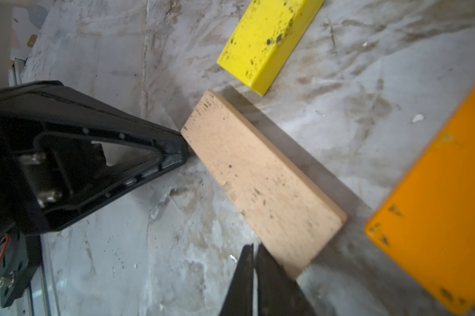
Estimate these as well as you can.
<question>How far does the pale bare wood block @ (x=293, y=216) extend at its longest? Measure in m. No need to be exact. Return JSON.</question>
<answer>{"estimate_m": 0.09}</answer>
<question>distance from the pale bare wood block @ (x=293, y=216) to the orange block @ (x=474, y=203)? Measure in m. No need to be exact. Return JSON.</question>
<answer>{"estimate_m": 0.05}</answer>
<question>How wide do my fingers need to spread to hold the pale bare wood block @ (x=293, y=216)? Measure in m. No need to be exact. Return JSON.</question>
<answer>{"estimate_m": 0.03}</answer>
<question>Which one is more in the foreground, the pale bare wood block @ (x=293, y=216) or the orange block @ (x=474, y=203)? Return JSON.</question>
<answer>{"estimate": "orange block"}</answer>
